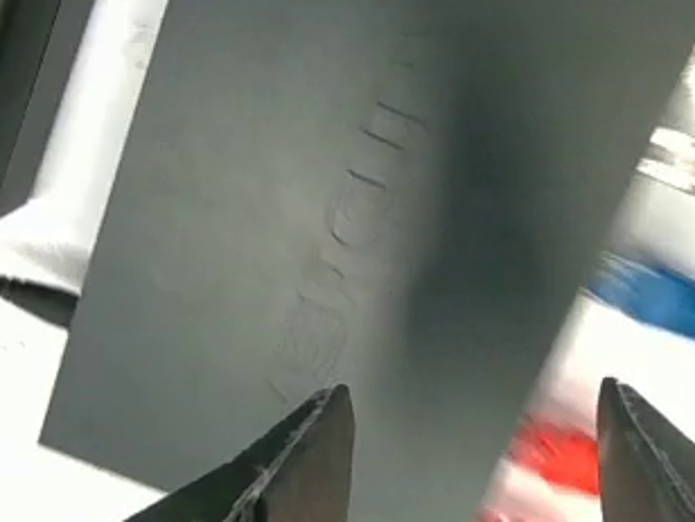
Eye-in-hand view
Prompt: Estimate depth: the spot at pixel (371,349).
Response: That's 0.191m.

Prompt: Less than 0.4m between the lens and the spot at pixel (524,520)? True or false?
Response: True.

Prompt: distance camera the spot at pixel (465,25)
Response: Roughly 0.171m.

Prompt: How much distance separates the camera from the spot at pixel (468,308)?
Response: 0.185m, roughly.

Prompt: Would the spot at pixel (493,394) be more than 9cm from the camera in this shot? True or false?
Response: True.

